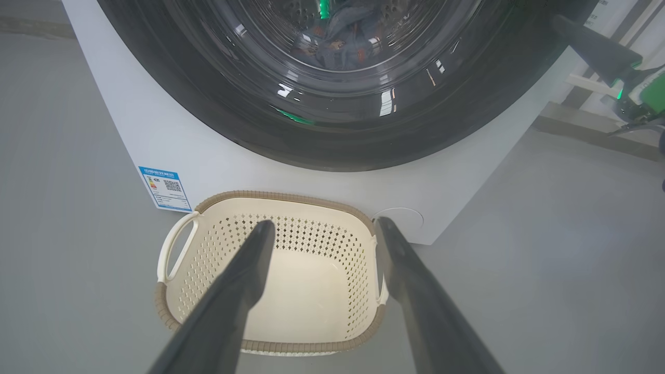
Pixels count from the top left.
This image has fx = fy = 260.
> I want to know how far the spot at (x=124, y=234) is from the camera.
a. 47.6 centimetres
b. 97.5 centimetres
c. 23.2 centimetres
a
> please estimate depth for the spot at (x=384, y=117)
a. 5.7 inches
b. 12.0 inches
b
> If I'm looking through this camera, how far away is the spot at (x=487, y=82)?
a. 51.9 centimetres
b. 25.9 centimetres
b
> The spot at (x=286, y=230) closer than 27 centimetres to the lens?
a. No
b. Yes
a
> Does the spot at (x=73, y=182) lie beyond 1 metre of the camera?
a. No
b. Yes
a
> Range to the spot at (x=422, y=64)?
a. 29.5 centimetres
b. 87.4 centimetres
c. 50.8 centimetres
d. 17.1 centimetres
a
